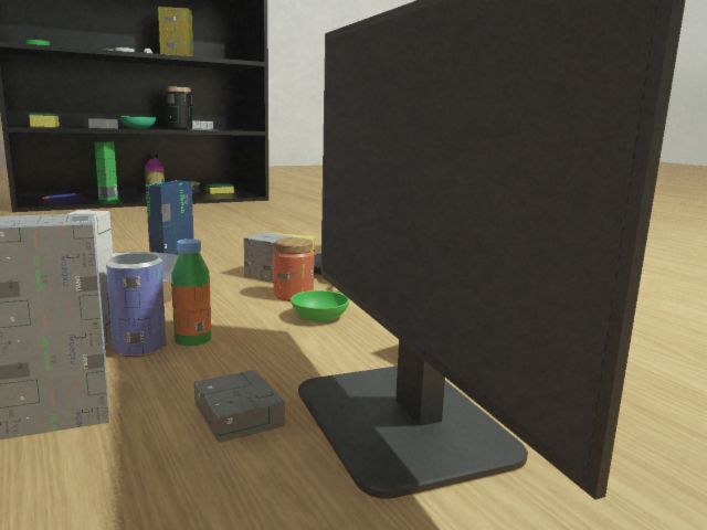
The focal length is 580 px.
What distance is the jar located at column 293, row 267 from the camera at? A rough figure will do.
About 95 cm.

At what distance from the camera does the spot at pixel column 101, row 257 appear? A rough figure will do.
About 74 cm.

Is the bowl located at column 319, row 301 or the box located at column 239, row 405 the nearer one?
The box.

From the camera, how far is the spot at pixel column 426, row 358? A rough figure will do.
About 53 cm.

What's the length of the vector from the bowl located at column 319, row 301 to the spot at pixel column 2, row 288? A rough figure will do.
About 49 cm.

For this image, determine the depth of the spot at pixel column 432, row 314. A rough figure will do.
About 51 cm.

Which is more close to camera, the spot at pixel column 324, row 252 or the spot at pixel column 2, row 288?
The spot at pixel column 2, row 288.

